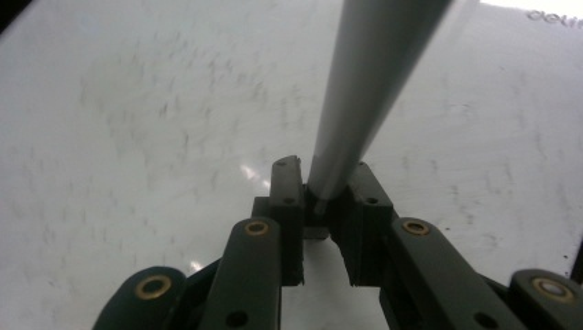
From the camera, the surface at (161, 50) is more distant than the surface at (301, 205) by 11 cm.
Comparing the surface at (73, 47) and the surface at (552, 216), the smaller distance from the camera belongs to the surface at (552, 216).
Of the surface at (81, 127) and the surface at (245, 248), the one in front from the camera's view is the surface at (245, 248).
